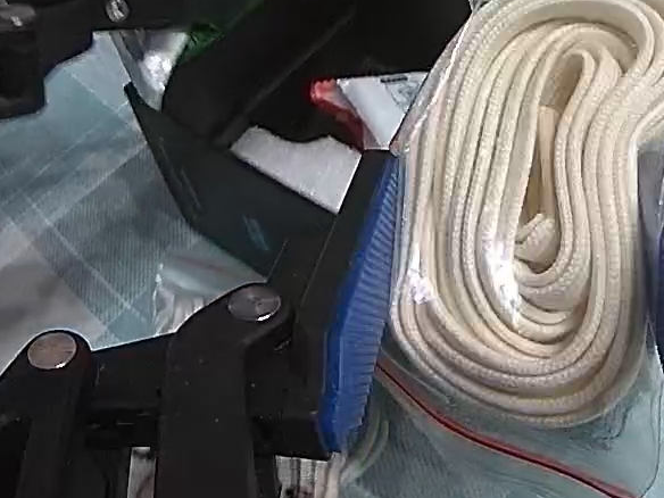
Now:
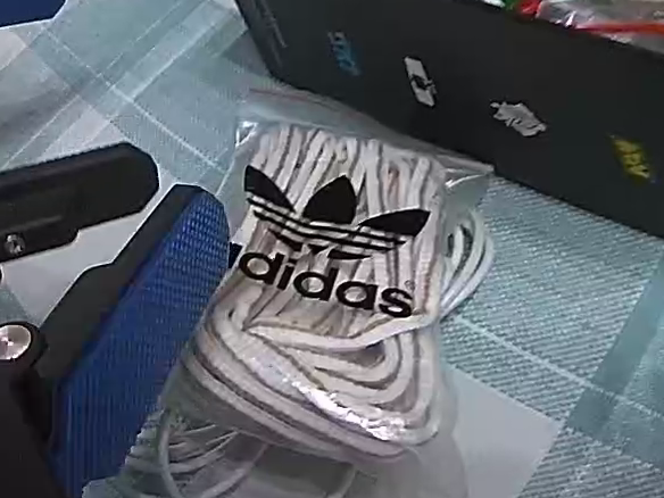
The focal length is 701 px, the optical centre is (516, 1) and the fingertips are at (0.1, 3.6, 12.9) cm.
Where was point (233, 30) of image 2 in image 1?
[152, 171]
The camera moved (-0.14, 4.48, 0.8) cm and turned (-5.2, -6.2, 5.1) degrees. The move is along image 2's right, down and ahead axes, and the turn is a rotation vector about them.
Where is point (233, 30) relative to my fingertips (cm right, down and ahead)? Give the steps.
In image 1: (152, 171)
Lens distortion: too large to triangulate
Depth ≈ 27.5 cm
Right of the camera ≈ -11.8 cm
Down from the camera ≈ 1.2 cm
From the fingertips = (right, down, depth) - fingertips = (-11.8, 1.2, 27.5) - (0.1, 3.6, 12.9) = (-11.9, -2.4, 14.6) cm
Between the fingers? no
